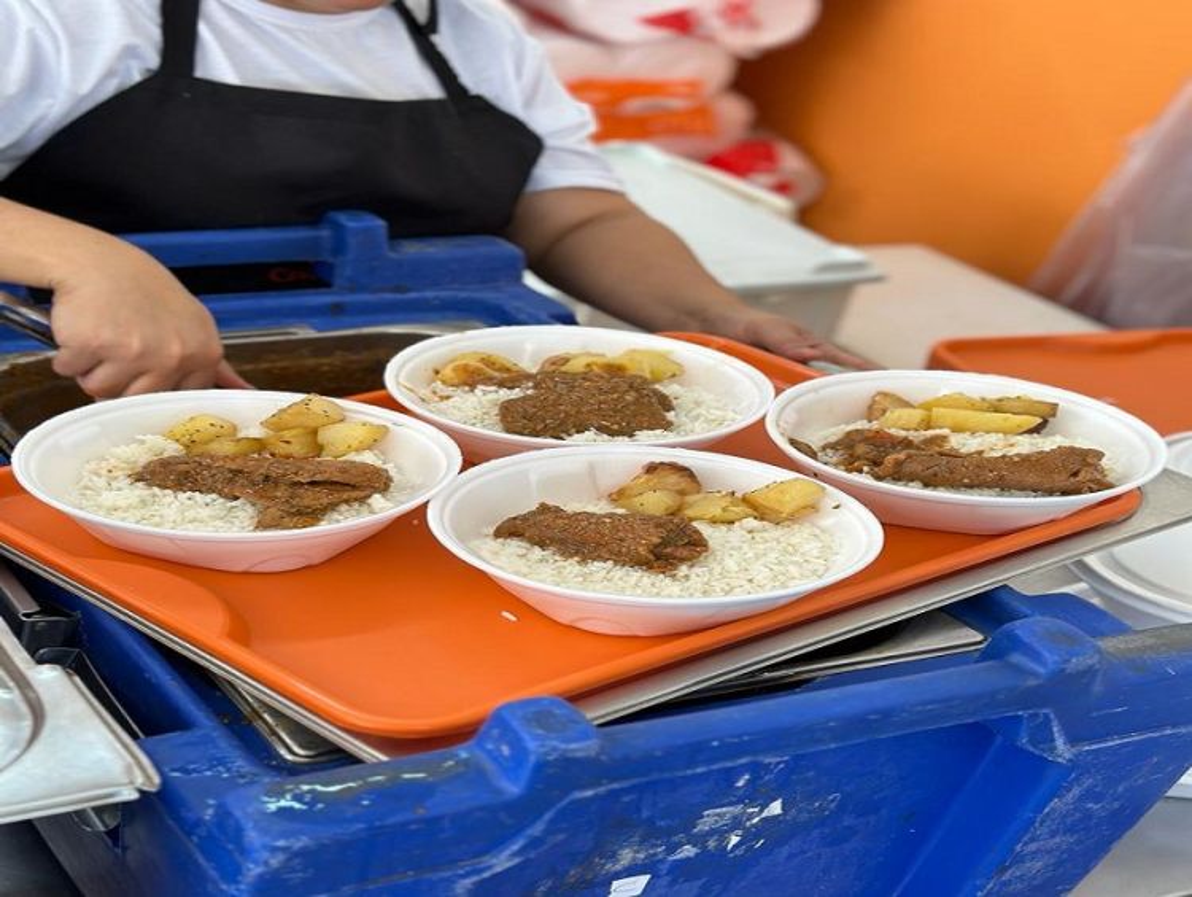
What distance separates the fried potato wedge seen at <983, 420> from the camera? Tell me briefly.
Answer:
It's 121 cm away.
